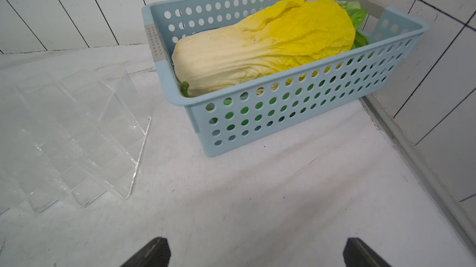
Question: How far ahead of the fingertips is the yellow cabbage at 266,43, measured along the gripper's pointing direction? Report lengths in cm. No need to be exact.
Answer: 17 centimetres

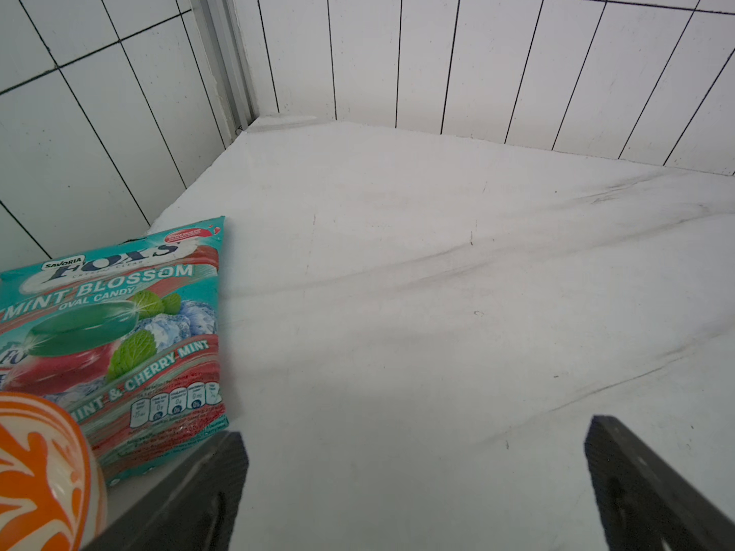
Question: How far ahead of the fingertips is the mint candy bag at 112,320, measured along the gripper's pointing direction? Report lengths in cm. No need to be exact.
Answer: 10 centimetres

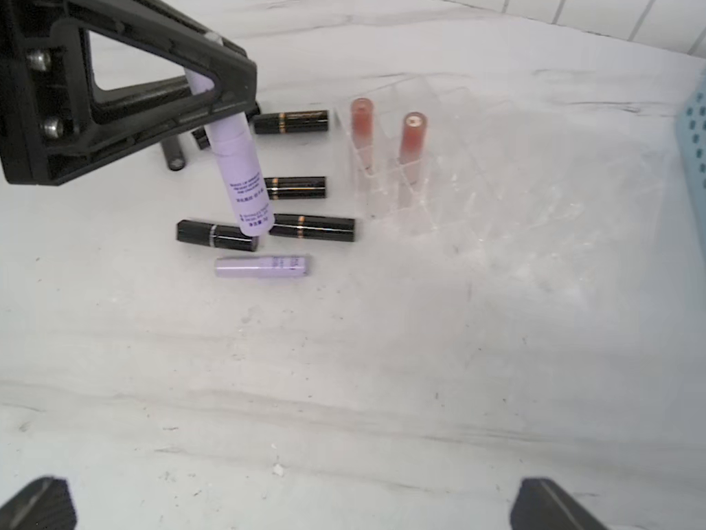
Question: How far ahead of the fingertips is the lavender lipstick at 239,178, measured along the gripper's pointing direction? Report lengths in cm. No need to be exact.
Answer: 15 centimetres

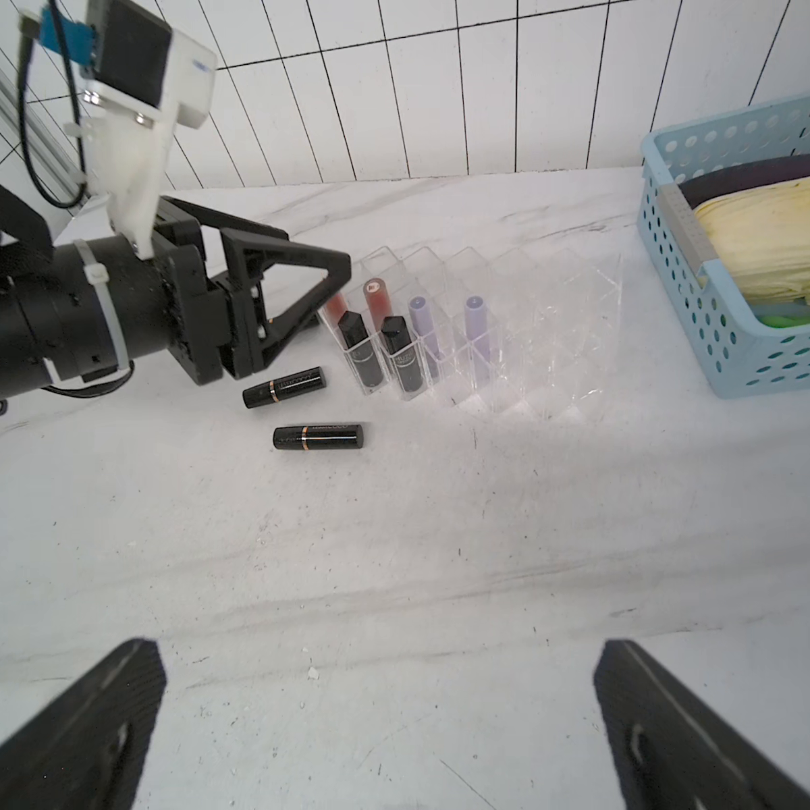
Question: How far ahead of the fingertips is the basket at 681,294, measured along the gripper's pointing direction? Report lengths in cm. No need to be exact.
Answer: 30 centimetres

